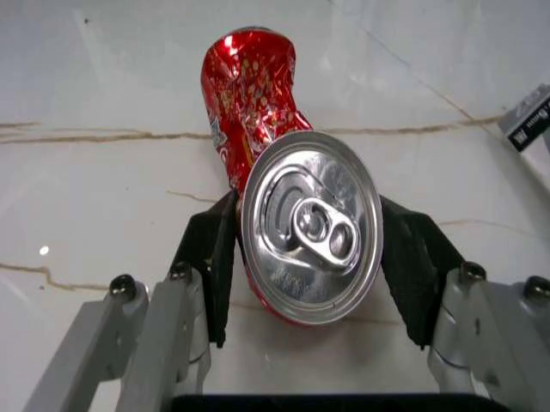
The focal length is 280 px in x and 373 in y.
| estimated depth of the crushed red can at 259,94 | 136 millimeters |
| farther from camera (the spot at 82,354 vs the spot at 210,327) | The spot at 210,327 |
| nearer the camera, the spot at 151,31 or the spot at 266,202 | The spot at 266,202 |
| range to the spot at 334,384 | 107 millimeters |
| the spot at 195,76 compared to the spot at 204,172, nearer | The spot at 204,172 |
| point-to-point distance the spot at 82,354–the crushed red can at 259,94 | 105 millimeters |
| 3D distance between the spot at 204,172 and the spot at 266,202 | 85 millimeters |
